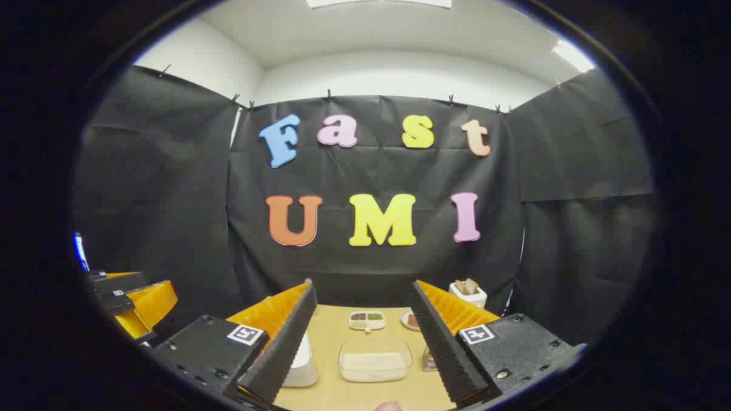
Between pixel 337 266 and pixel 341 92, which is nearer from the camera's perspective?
pixel 337 266

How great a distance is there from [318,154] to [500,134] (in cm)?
128.4

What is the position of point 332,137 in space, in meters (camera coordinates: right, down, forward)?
(-0.197, -0.456, 1.085)

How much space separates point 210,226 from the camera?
0.841m

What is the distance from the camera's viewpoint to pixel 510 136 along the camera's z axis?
108.0cm

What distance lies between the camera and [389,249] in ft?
3.280

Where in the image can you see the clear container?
[375,360]

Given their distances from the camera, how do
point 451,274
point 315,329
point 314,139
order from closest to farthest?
point 315,329 → point 451,274 → point 314,139

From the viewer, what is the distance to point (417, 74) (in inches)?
55.19

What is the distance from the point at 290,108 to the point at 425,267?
1.398 m

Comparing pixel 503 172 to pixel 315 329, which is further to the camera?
pixel 503 172

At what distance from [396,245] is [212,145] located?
1293 mm

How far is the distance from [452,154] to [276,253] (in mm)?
1229

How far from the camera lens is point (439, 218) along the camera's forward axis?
1018 millimetres

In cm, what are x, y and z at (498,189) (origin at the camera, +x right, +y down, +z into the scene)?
(84.6, -12.4, 102.7)

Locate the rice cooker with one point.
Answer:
(302,360)

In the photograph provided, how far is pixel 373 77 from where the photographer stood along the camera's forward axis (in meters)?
1.407

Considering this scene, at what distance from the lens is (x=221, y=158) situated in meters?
0.900

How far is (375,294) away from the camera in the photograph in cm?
95.1
